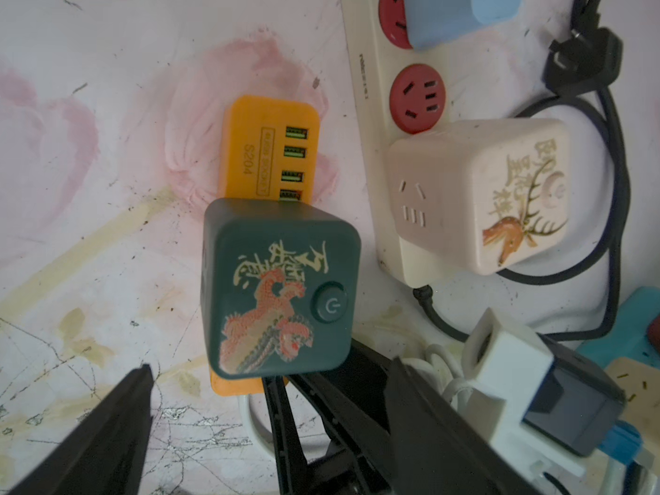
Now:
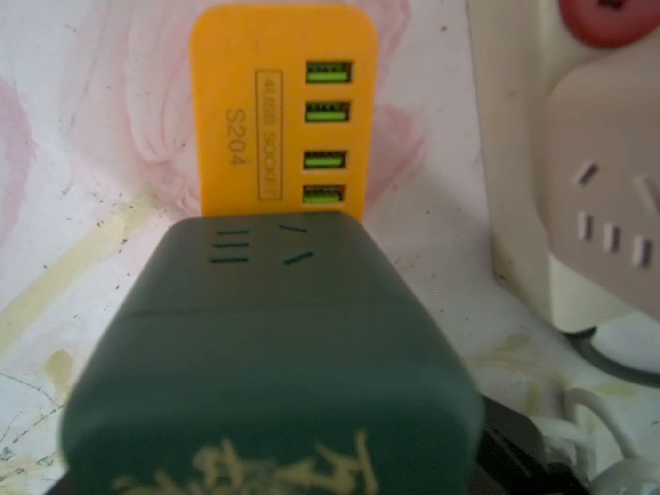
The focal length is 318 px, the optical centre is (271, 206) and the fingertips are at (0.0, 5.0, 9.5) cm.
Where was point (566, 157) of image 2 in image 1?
[395, 179]
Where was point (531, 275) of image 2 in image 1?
[393, 253]
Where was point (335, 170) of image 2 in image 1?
[297, 182]
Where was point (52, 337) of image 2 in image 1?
[72, 297]
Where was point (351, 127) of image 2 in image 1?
[306, 161]
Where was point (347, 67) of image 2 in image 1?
[305, 131]
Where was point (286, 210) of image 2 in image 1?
[271, 199]
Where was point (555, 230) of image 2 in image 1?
[396, 218]
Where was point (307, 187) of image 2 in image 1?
[282, 190]
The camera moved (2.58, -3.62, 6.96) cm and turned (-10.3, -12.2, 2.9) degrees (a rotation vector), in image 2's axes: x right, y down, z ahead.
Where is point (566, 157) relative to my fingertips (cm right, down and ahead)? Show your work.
Same point in image 1: (395, 179)
Lens distortion: small
Corrected for the turn = (395, 179) rotated by (10.3, 12.2, -2.9) degrees = (485, 103)
Disparity in x = 485 - 566 = -81 px
Pixels from centre = 485 - 271 = 214 px
Depth = (focal length * move right - pixels from centre * move ahead) / disparity = (318 * 2.58 - 214 * 6.96) / (-81) = (820.44 - 1489.44) / (-81) = -669 / (-81) = 8.3 cm
Right of the camera = (x - centre x) * depth / focal length = (566 - 271) * 8.3 / 318 = 7.7 cm
Down from the camera = (y - centre y) * depth / focal length = (157 - 206) * 8.3 / 318 = -1.3 cm
From the fingertips = (right, down, depth) - fingertips = (7.7, -1.3, 8.3) - (0.0, 5.0, 9.5) = (7.7, -6.3, -1.2) cm
Between the fingers? no
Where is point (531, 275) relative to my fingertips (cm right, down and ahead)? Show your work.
Same point in image 1: (393, 253)
Lens distortion: small
Corrected for the turn = (393, 253) rotated by (10.3, 12.2, -2.9) degrees = (479, 189)
Disparity in y = 189 - 275 = -86 px
Pixels from centre = 189 - 206 = -17 px
Depth = (focal length * move down - pixels from centre * move ahead) / disparity = (318 * (-3.62) - (-17) * 6.96) / (-86) = (-1151.16 - (-118.32)) / (-86) = -1032.84 / (-86) = 12.0 cm
Right of the camera = (x - centre x) * depth / focal length = (531 - 271) * 12.0 / 318 = 9.8 cm
Down from the camera = (y - centre y) * depth / focal length = (275 - 206) * 12.0 / 318 = 2.6 cm
From the fingertips = (right, down, depth) - fingertips = (9.8, 2.6, 12.0) - (0.0, 5.0, 9.5) = (9.8, -2.4, 2.5) cm
Between the fingers? no
